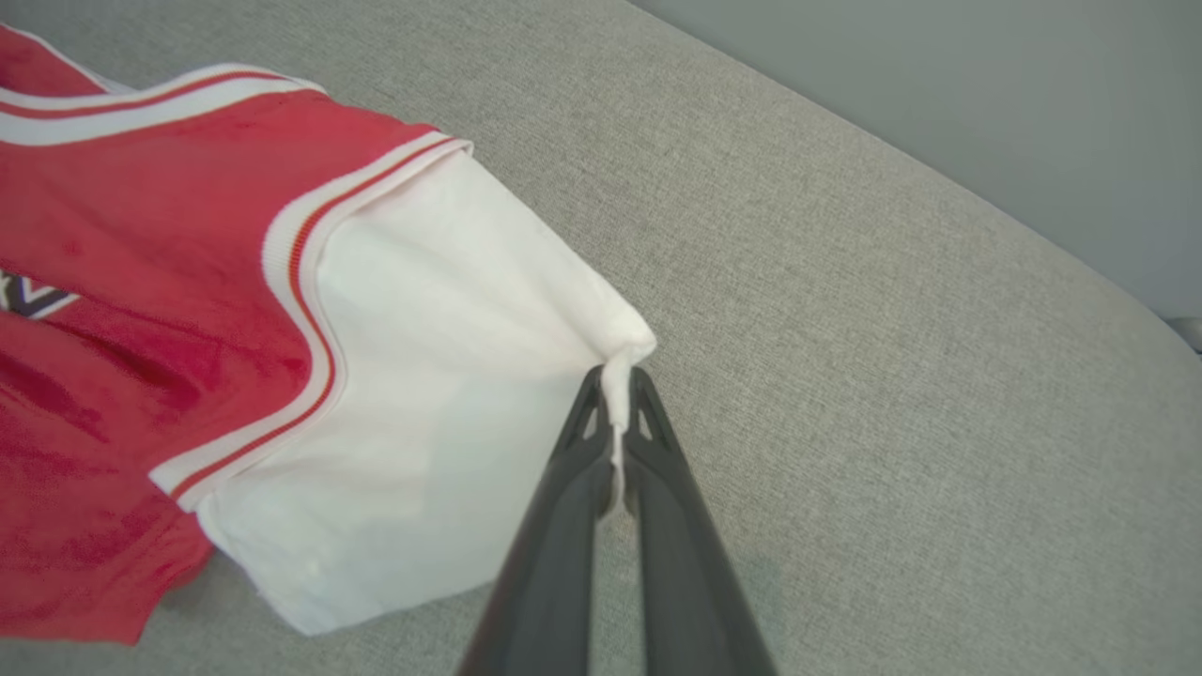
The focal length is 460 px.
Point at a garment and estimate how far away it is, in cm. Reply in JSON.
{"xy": [298, 299], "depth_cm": 13.1}
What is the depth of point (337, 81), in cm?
19.0
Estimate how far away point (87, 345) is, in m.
0.136
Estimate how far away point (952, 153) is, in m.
0.375
